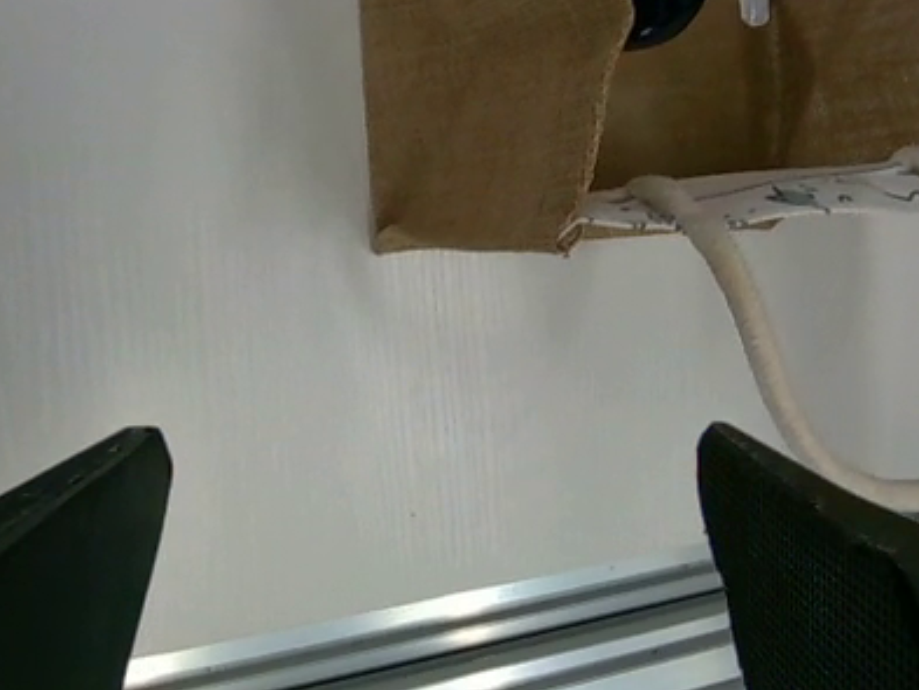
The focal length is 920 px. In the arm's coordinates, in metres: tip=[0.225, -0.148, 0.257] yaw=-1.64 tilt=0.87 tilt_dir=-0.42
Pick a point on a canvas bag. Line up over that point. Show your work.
Canvas bag: at (513, 120)
Where the gripper would land: (207, 338)
Offset right in the image ≈ 0.081 m
Offset up in the image ≈ 0.076 m
Image right, in the arm's axes = (cos(yaw), sin(yaw)) = (cos(-1.64), sin(-1.64)) = (-0.069, -0.998)
Image up, in the arm's axes = (-sin(yaw), cos(yaw)) = (0.998, -0.069)
Move = offset right × image right + offset up × image up = 0.081 × (-0.069, -0.998) + 0.076 × (0.998, -0.069) = (0.070, -0.086) m
New position = tip + move = (0.225, -0.148) + (0.070, -0.086) = (0.295, -0.234) m
Length of the move = √(0.070² + (-0.086)²) = 0.111 m
Lined up before the move (within 0.02 m)? 0.111 ≥ 0.02, so no
